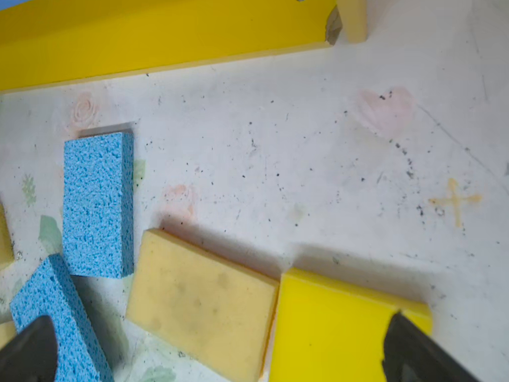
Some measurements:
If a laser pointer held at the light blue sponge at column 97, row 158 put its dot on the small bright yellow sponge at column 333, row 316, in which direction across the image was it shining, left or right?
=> right
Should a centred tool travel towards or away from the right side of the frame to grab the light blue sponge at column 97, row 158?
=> away from
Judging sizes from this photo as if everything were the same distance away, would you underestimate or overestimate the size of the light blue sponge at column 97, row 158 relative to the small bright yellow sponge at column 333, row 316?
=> underestimate
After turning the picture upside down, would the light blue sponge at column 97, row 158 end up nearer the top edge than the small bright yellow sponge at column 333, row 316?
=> no
